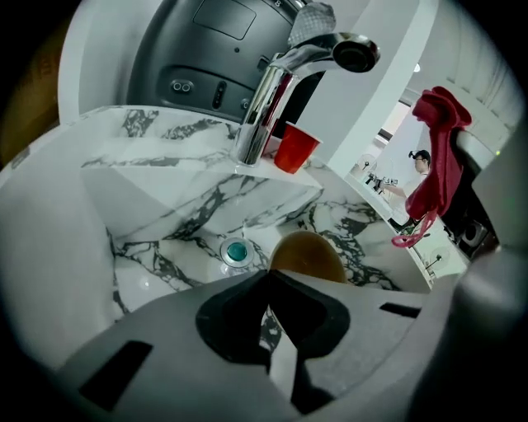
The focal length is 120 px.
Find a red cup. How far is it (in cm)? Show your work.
Pixel: (296, 149)
Endpoints: (279, 143), (307, 158)
Span in the image = √((307 - 279)² + (158 - 143)²) = 32 px
Physical span ≈ 5.4 cm
Depth = focal length × physical span / span in the image = 120 × 5.4 / 32 = 20.2 cm
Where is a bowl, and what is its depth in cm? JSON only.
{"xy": [304, 256], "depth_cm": 15.7}
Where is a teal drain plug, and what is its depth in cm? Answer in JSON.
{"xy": [237, 251], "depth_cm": 21.6}
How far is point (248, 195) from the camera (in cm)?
18.2
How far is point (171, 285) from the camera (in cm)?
13.1
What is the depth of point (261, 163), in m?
0.201
